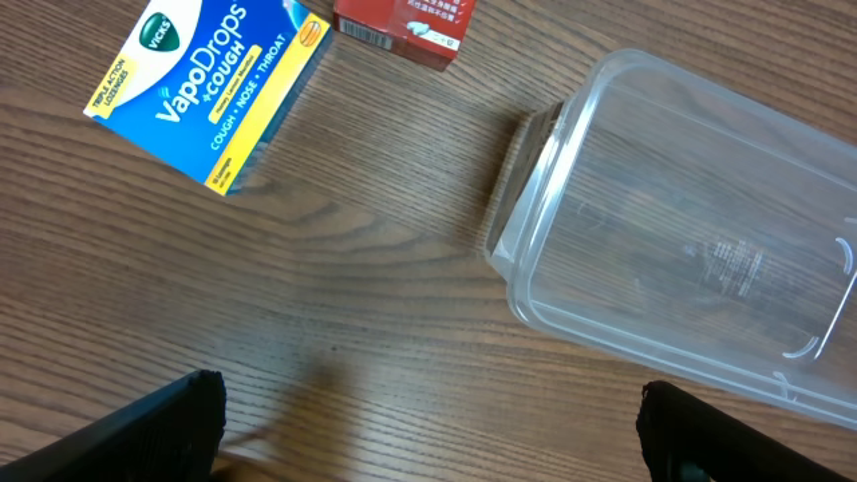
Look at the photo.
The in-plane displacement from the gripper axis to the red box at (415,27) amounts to 0.008 meters to the left and 0.074 meters up.
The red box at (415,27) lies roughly 0.210 meters from the fingertips.
